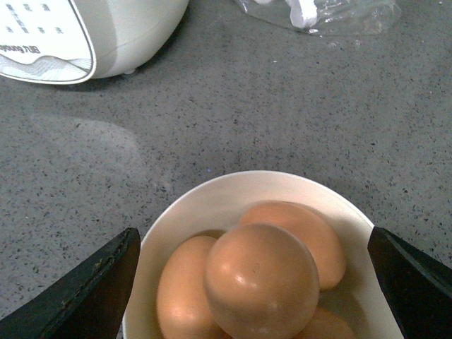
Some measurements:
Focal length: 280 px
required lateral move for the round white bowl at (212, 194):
left
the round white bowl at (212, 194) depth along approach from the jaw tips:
1.9 inches
